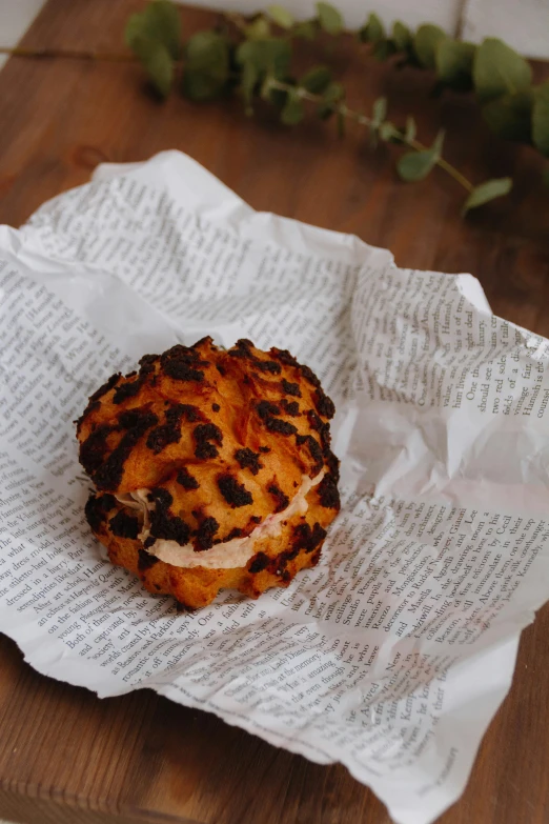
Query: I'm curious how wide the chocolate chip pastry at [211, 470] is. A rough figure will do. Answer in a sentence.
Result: Side to side, the width of the chocolate chip pastry at [211, 470] is about 8 cm.
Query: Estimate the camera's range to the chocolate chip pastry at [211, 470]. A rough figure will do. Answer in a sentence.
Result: The distance between the lens and the chocolate chip pastry at [211, 470] is 41 cm.
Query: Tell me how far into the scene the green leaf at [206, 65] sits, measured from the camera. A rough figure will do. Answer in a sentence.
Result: In this image, the depth of the green leaf at [206, 65] is roughly 59 cm.
